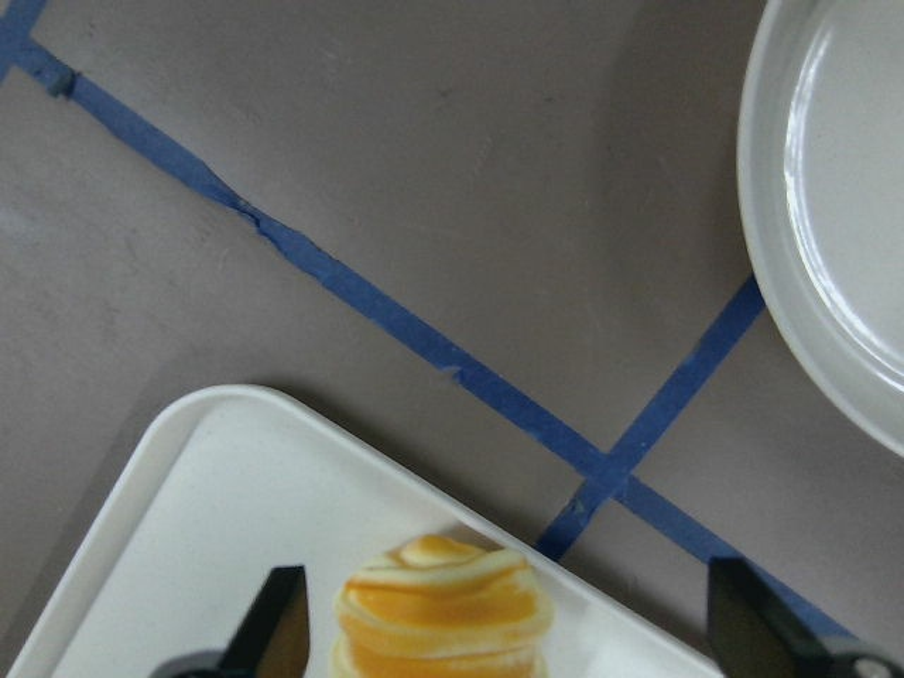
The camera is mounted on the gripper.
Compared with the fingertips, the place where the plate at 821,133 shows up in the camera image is higher.
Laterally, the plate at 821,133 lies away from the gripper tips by 9 centimetres to the right.
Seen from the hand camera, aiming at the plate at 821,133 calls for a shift up.
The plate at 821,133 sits 19 centimetres from the camera.
